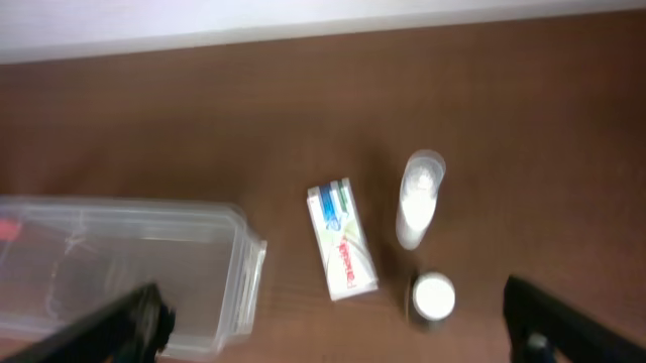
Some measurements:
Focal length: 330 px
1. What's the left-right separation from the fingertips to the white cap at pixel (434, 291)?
For the white cap at pixel (434, 291): 8.7 cm to the right.
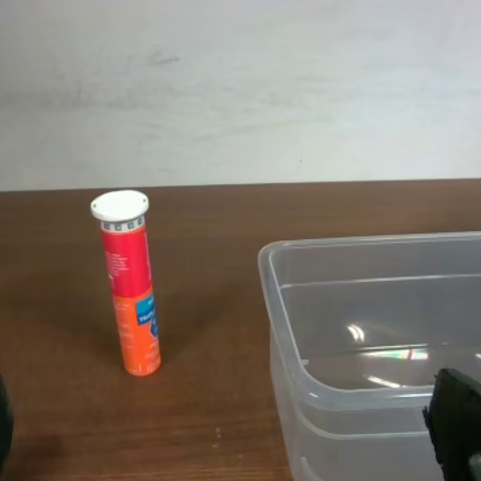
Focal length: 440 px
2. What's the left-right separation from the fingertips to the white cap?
For the white cap: 6.4 cm to the left.
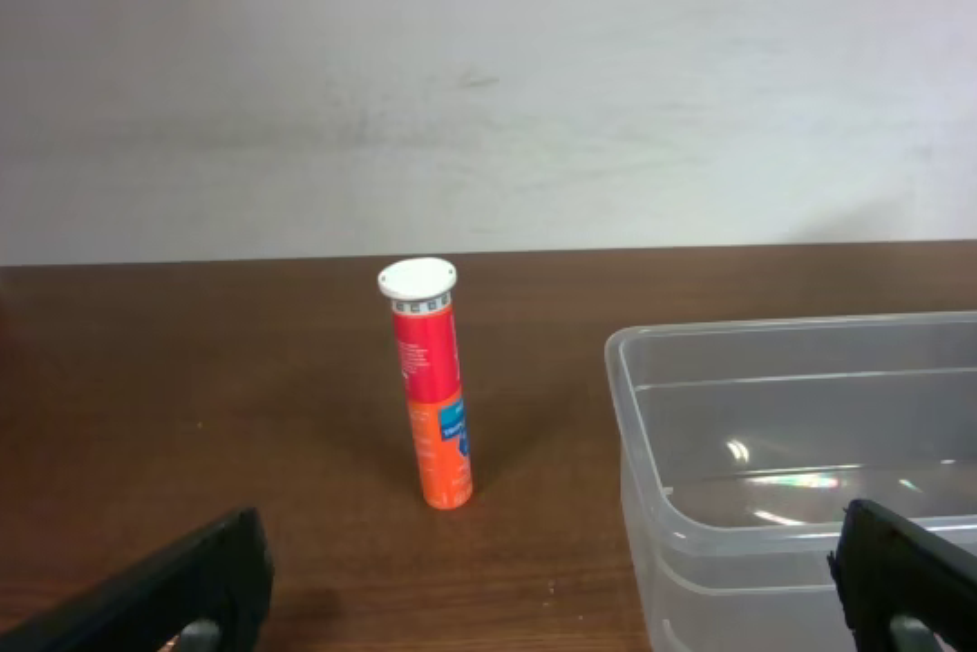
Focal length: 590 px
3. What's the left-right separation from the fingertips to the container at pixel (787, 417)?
For the container at pixel (787, 417): 12.7 cm to the right.
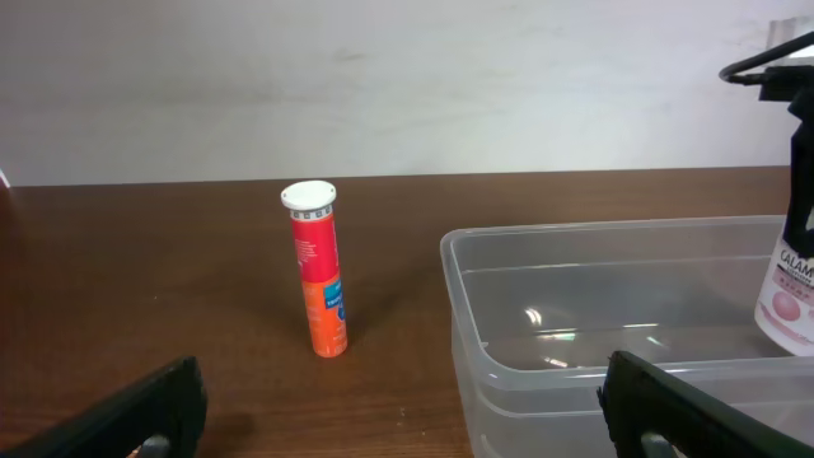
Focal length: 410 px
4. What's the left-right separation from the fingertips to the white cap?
For the white cap: 6.4 cm to the left.
